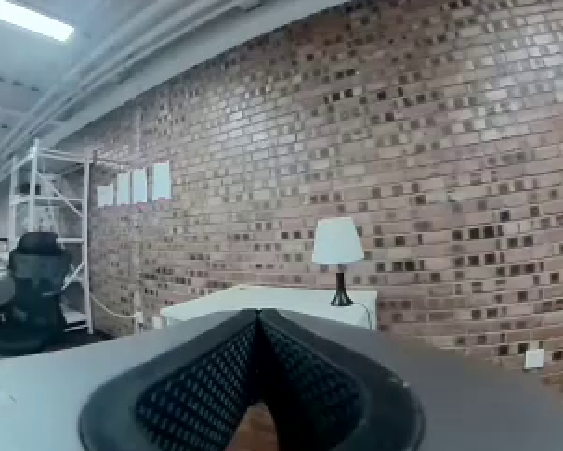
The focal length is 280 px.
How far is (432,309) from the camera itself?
1.239m

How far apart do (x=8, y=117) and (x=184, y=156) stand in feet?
12.777

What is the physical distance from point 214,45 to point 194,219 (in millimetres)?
1311

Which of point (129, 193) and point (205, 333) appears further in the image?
point (129, 193)

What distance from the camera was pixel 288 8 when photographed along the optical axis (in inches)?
58.31

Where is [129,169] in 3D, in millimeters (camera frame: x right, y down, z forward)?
(-1340, -458, 2206)

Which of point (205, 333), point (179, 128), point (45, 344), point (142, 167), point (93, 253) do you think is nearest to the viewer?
point (205, 333)

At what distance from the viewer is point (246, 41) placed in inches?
64.55

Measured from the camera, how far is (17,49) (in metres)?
1.735

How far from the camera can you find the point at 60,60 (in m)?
2.140

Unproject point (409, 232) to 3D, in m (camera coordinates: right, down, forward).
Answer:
(0.601, 0.047, 1.274)

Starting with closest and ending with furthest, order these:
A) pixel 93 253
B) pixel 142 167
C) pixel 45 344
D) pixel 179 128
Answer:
1. pixel 45 344
2. pixel 179 128
3. pixel 142 167
4. pixel 93 253

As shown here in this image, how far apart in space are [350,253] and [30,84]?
4.076 meters

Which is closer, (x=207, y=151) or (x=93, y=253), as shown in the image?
(x=207, y=151)

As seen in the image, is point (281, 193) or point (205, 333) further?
point (281, 193)

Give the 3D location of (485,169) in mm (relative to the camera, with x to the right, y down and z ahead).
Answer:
(927, -216, 1104)

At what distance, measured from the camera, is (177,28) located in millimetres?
1601

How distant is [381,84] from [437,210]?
687 mm

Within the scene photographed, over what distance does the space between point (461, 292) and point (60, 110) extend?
4008 millimetres

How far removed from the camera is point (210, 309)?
3.987ft

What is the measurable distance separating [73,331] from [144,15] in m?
3.010

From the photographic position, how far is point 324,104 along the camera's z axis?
1.426m

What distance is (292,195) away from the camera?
1.534 m
